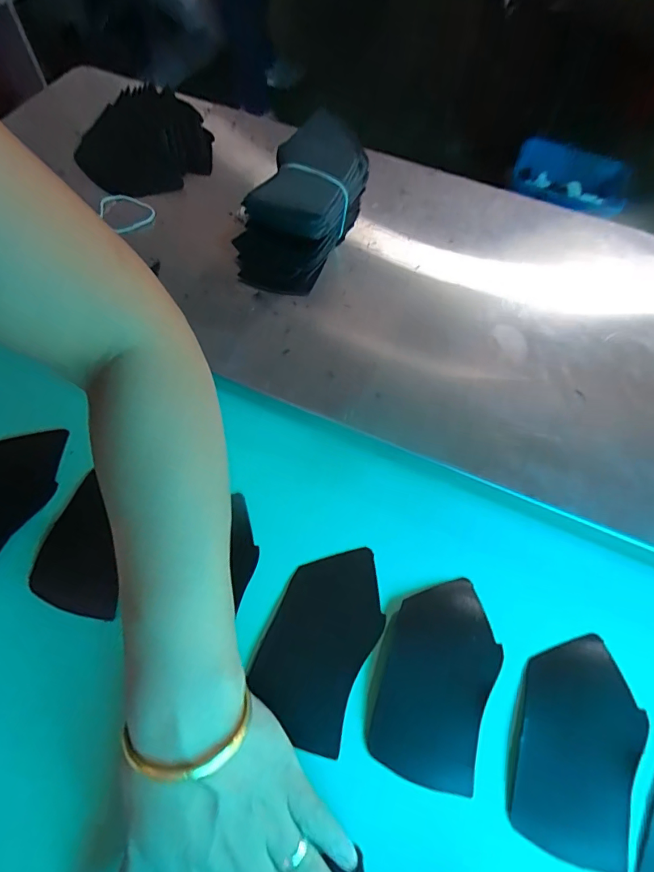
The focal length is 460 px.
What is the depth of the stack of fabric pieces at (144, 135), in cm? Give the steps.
Edges: (74, 152), (212, 152)
Real size ≈ 15.0 cm
Size in pixels = 212 - 74 = 138 px
Distance = focal length * real size / size in pixels = 460 * 15.0 / 138 = 50.0 cm
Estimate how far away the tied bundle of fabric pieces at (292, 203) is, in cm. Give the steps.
Edges: (352, 132), (250, 286)
Real size ≈ 17.5 cm
Size in pixels = sqrt((352 - 250)^2 + (286 - 132)^2) = 185 px
Distance = focal length * real size / size in pixels = 460 * 17.5 / 185 = 43.5 cm
